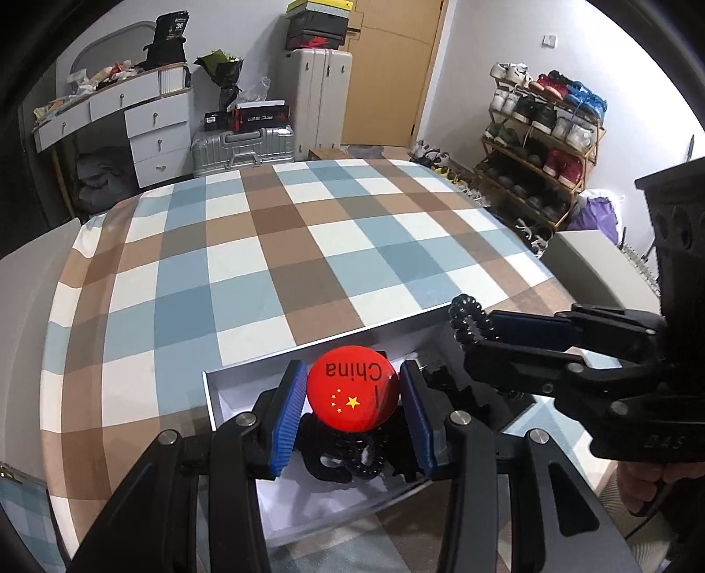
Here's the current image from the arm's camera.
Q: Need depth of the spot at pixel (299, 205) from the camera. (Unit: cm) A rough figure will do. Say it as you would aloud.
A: Thirty-six centimetres
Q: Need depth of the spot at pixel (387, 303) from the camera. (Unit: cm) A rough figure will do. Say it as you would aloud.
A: Twenty-six centimetres
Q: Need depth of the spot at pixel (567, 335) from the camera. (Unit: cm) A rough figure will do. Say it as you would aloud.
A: Eleven centimetres
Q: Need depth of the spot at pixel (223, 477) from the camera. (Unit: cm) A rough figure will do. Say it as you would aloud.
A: Five centimetres
